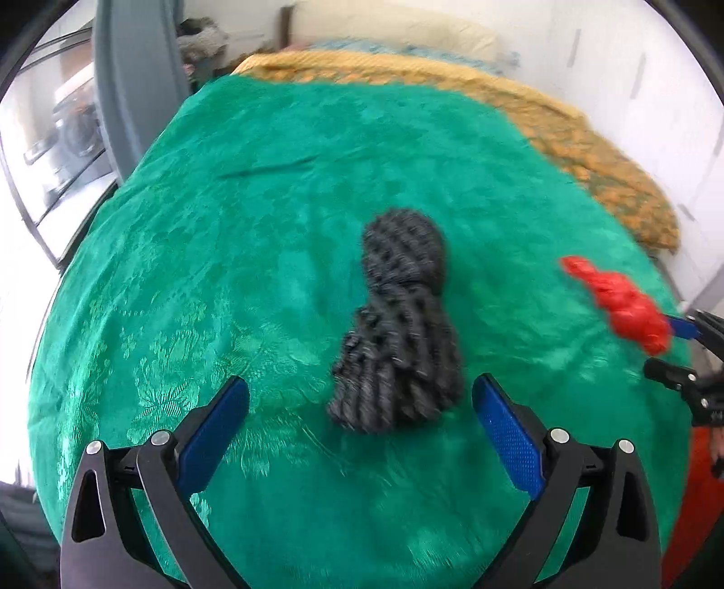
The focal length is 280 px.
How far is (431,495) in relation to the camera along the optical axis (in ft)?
0.305

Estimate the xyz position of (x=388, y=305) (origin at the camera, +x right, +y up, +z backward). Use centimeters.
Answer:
(1.0, -0.1, -10.7)

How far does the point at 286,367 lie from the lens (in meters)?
0.125

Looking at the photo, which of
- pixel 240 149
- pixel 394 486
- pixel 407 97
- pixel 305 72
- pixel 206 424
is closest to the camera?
pixel 206 424

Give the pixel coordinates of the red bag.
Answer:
[620,303]

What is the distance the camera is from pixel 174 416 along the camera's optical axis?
10.3 centimetres

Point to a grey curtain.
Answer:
(135, 81)

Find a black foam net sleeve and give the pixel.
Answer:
[398,317]

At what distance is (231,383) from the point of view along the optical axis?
0.098 m

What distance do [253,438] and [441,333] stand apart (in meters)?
0.089

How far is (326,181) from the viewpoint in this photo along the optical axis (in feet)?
0.728

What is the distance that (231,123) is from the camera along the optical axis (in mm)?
321

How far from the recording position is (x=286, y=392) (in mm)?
117

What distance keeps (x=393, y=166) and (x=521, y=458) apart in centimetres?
26.0

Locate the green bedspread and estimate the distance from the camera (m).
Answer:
(226, 271), 0.157 m

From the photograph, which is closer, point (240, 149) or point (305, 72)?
point (240, 149)

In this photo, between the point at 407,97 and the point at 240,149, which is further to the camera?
the point at 407,97

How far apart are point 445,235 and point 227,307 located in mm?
154

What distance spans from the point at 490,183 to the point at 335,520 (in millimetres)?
311

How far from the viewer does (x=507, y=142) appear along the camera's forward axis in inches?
14.21

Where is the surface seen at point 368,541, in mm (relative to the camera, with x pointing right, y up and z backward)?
(3, -94, -80)
